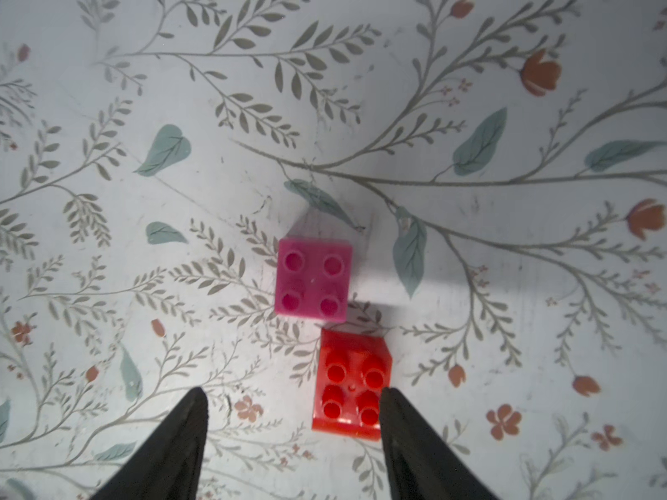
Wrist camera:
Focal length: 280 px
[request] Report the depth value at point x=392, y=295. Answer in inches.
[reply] 5.6 inches.
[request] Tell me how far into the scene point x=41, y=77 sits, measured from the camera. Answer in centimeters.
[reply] 12.4 centimeters.
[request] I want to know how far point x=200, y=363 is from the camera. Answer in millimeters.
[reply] 145 millimeters.
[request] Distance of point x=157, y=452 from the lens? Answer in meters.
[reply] 0.062 meters.
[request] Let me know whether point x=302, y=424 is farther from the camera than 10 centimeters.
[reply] Yes.
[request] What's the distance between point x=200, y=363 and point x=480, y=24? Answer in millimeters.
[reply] 200 millimeters.
